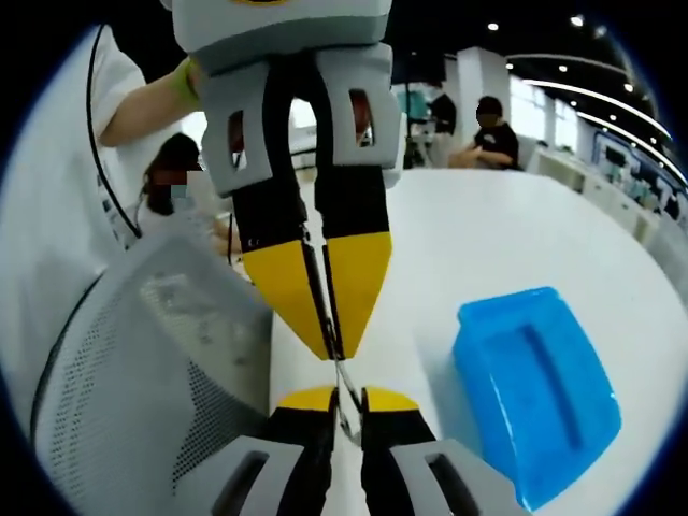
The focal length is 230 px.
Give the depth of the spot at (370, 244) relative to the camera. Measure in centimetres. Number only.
6.9

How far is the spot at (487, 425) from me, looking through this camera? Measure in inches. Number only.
4.5

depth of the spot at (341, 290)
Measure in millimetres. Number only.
73

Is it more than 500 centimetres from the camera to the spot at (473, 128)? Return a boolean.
False

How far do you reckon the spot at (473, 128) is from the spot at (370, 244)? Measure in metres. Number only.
3.893

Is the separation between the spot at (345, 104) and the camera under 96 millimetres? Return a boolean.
True

